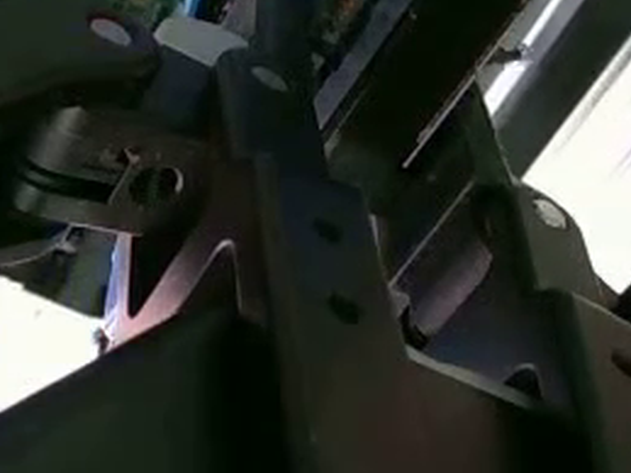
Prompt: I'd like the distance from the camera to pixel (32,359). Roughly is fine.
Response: 65 cm

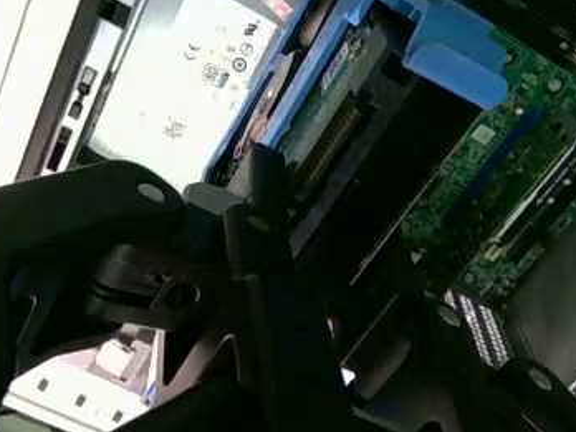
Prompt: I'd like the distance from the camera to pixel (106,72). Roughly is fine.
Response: 31 cm

